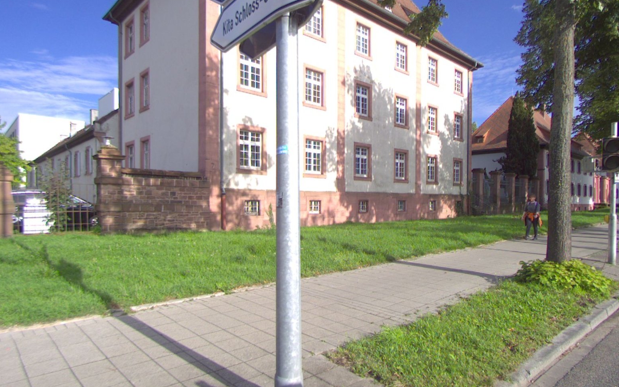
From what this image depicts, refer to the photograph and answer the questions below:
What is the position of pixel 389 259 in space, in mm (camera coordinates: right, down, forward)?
(1837, 1446, 9062)

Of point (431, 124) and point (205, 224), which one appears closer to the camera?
point (205, 224)

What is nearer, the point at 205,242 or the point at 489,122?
the point at 205,242

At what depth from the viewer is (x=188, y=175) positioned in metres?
14.9

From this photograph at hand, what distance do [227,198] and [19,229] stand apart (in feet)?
23.1

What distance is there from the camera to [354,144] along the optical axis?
852 inches

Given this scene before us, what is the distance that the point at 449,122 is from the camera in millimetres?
28813

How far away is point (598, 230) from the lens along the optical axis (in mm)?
17734

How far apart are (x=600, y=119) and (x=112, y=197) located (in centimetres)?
2642

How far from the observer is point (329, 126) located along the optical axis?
66.7 feet

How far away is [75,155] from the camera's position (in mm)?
31683

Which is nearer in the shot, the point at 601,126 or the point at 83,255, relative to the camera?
the point at 83,255

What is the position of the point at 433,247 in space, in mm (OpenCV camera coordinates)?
(3300, 1394, 10616)

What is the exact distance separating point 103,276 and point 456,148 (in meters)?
27.4

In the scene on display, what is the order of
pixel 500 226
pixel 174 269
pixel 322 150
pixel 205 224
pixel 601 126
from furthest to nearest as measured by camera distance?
1. pixel 601 126
2. pixel 322 150
3. pixel 500 226
4. pixel 205 224
5. pixel 174 269

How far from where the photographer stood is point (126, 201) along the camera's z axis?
1338cm

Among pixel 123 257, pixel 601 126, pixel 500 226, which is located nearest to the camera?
pixel 123 257

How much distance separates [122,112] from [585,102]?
2747 cm

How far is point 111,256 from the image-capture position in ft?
25.8

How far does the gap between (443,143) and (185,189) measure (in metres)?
19.8

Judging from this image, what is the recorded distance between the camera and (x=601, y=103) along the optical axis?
22.7 metres

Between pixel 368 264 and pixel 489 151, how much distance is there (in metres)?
44.5

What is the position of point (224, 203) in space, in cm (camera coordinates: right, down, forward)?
(-340, 40, 1594)
